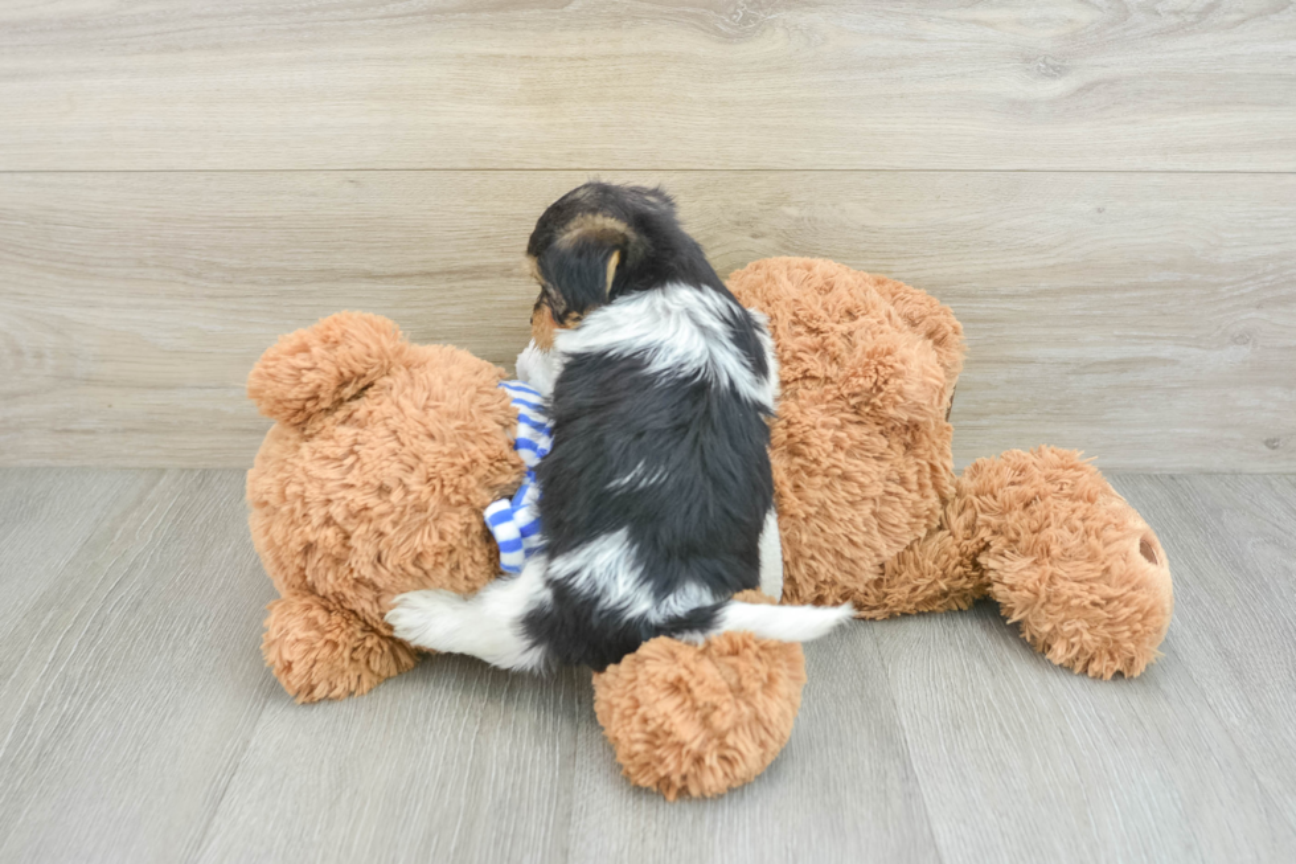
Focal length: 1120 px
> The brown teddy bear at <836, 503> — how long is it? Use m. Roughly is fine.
0.42
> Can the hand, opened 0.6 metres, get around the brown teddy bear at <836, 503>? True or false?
True.
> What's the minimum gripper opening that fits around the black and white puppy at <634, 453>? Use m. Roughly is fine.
0.09
